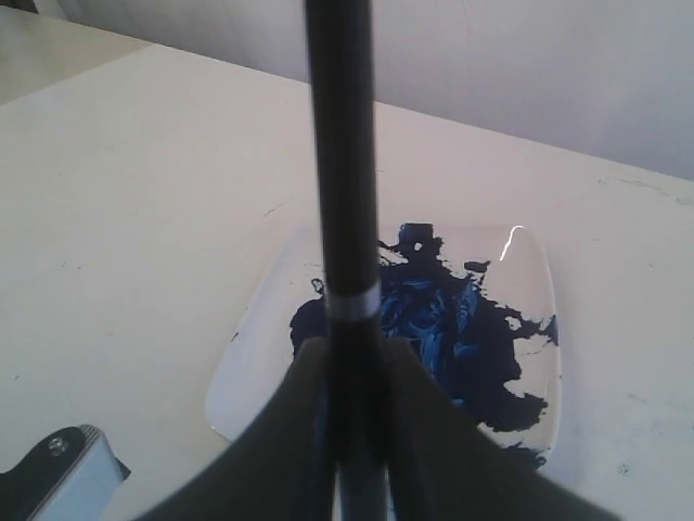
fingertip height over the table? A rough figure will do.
22 cm

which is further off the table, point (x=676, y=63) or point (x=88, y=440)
Point (x=88, y=440)

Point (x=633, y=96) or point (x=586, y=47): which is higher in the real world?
Point (x=586, y=47)

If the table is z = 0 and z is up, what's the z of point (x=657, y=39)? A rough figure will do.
11 cm

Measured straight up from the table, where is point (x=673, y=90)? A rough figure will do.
6 cm

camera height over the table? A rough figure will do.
32 cm

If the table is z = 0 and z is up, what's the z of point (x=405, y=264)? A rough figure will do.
0 cm

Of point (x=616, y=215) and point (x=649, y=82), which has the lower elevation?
Point (x=616, y=215)

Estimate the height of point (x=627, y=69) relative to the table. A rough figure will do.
8 cm

